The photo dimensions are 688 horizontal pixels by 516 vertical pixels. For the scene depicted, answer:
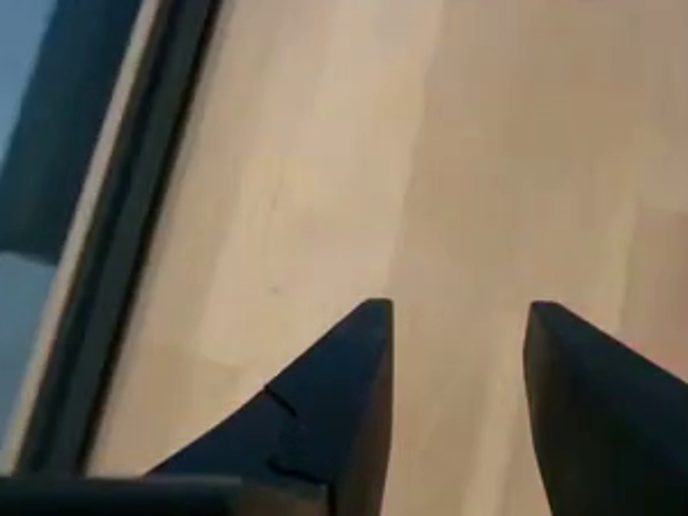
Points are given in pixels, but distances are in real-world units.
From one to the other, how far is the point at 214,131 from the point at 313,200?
5.4cm

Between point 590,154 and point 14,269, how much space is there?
115.0cm

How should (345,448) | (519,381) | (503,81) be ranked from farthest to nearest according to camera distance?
(503,81) → (519,381) → (345,448)

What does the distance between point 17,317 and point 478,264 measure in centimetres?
110.5

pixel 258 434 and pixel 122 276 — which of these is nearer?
pixel 258 434

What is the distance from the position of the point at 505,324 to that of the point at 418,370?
0.039 meters

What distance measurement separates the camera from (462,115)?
30.8cm

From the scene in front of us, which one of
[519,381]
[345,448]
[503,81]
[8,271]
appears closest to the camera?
[345,448]

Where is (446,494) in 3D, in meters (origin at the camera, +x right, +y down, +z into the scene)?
(0.039, 0.089, 0.283)

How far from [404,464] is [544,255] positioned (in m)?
0.098

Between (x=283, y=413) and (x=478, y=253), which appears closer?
(x=283, y=413)

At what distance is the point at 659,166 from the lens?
0.961 ft

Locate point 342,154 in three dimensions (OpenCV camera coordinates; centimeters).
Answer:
(0.0, -4.4, 31.2)

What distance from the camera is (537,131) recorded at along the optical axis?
303mm

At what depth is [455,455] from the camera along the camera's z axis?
11.21 inches

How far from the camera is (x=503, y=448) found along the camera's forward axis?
0.283m

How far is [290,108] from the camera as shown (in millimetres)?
319

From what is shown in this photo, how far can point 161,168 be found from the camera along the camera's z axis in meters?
0.314

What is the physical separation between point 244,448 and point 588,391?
0.037 m

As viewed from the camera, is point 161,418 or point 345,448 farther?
point 161,418

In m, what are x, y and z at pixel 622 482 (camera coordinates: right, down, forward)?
(0.027, 0.021, 0.071)

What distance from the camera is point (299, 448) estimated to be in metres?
0.065

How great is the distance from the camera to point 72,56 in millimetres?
752
